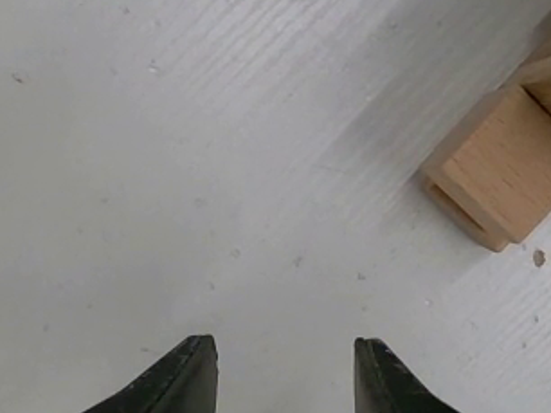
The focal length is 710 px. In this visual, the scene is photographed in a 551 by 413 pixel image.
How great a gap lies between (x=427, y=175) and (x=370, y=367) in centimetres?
9.6

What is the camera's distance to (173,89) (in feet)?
0.735

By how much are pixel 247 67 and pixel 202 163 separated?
0.107ft

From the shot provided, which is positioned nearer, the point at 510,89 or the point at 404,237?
the point at 510,89

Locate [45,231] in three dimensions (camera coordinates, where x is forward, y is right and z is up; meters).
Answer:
(0.228, -0.073, -0.008)

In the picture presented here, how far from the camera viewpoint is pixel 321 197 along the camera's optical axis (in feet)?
0.742

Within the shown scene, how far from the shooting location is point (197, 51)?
223 mm

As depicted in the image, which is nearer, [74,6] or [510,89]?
[510,89]

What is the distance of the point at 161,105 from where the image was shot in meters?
0.224

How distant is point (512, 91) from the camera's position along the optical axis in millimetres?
182

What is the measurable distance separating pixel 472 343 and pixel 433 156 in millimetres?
65

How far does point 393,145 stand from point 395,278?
43mm

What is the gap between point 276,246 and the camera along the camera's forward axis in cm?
22.7

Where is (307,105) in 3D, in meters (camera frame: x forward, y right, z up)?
(0.224, 0.010, 0.031)

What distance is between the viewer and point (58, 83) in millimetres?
224

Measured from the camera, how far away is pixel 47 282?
9.02 inches

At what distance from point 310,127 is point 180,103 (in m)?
0.041

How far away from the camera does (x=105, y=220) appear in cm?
22.7

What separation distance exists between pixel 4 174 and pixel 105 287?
0.155 ft

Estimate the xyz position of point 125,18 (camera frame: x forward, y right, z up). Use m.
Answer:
(0.222, -0.045, 0.056)
